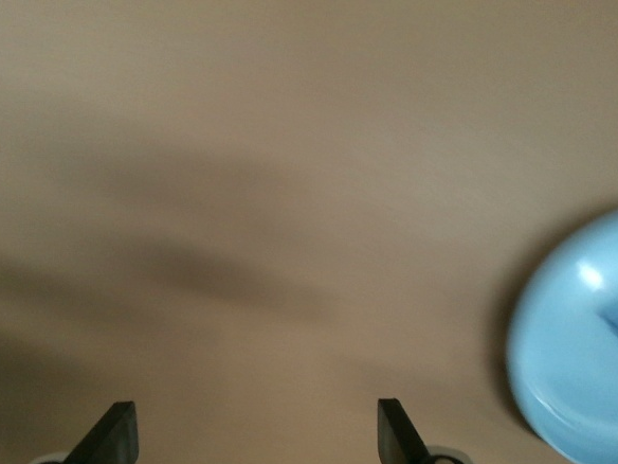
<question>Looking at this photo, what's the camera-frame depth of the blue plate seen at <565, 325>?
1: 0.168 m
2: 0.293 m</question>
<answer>2: 0.293 m</answer>
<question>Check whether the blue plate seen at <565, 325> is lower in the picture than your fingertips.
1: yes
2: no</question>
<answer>2: no</answer>
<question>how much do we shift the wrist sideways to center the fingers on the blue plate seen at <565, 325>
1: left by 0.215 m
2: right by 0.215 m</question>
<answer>2: right by 0.215 m</answer>
